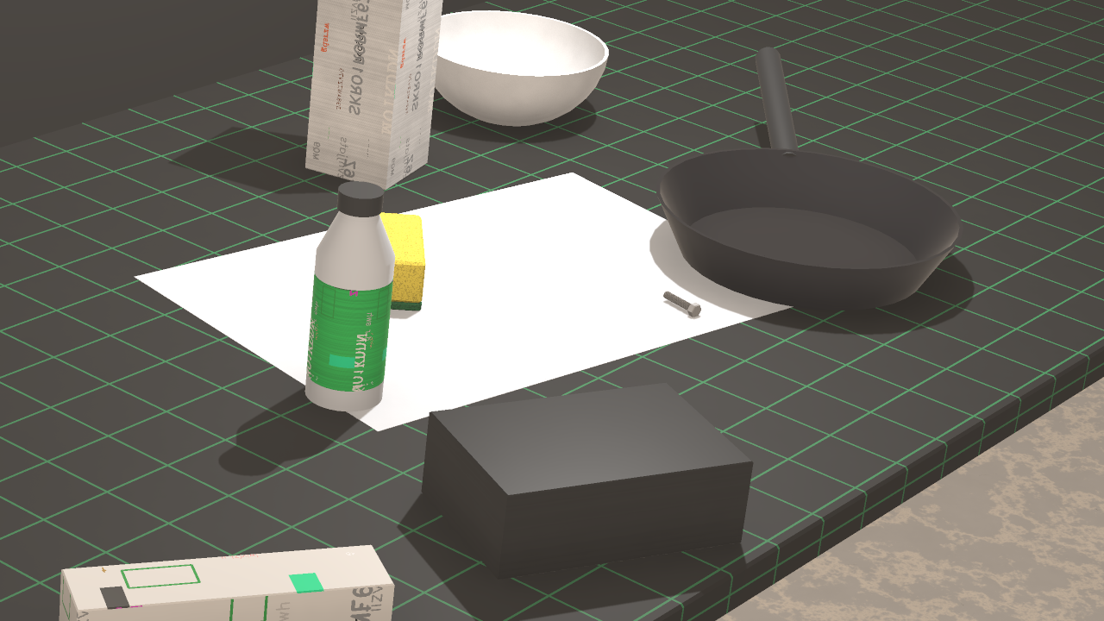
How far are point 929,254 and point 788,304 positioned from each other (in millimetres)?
149

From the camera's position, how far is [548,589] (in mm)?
1696

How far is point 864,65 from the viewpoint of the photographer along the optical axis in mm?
2650

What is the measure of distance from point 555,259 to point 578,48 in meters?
0.36

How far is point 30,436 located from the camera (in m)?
1.80

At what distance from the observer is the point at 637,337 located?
203.9 centimetres

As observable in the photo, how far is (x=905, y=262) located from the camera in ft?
7.25

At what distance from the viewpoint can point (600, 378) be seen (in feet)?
6.47

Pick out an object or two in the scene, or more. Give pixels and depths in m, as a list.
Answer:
- bolt (689, 307): 2.080 m
- bowl (516, 54): 2.486 m

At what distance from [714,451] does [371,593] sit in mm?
263

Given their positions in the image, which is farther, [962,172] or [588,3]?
[588,3]

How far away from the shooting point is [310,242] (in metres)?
2.13

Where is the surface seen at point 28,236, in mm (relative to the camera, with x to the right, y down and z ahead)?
(-388, -55, 2086)

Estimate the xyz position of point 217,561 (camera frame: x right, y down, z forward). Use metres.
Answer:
(-0.191, 0.143, 1.613)

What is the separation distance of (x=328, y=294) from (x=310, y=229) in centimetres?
31.0

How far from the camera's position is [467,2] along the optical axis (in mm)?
2853

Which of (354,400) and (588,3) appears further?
(588,3)

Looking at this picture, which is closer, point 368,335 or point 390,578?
point 390,578
